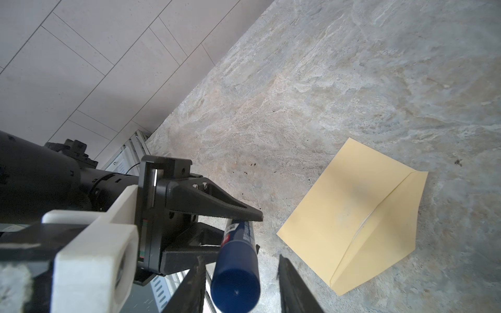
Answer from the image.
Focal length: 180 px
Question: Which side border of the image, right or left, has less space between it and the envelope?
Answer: right

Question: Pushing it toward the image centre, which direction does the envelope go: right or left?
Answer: left

